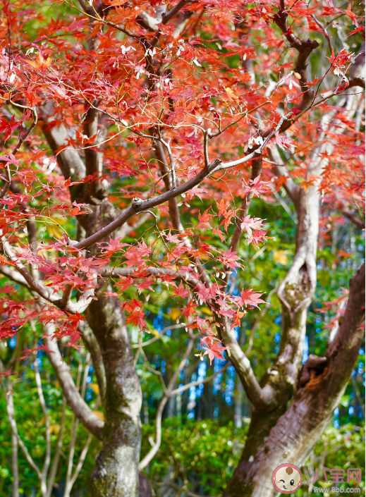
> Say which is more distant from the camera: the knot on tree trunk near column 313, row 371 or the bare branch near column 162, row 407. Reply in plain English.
The bare branch lies farther out.
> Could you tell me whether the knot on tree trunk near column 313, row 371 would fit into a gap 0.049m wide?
No
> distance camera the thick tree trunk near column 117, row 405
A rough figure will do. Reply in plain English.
The thick tree trunk near column 117, row 405 sits about 1.9m away.
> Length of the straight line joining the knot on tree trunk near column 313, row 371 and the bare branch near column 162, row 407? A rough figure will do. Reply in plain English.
They're about 0.7m apart.
